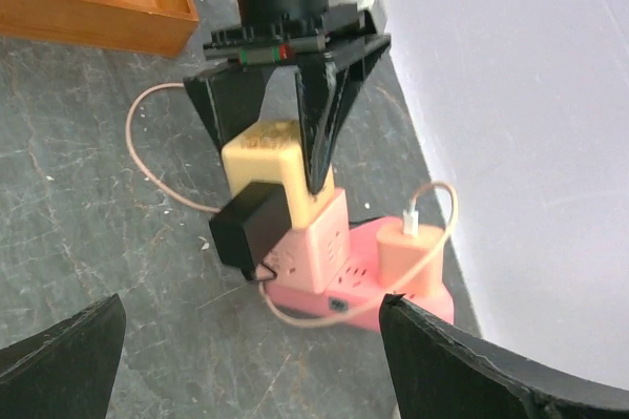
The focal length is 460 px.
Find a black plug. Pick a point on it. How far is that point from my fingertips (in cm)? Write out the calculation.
Where the fingertips would meet: at (251, 304), depth ≈ 15.0 cm
Black plug: at (249, 241), depth ≈ 25.6 cm
Ahead = object depth - fingertip depth = 25.6 - 15.0 = 10.6 cm
Right of the fingertips ≈ -0.2 cm
Down from the fingertips ≈ -2.4 cm
Distance = sqrt(ahead^2 + right^2 + down^2) = sqrt(10.6^2 + (-0.2)^2 + (-2.4)^2) = 10.9 cm
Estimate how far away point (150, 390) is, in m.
0.31
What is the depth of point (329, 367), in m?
0.41
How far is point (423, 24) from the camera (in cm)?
66.3
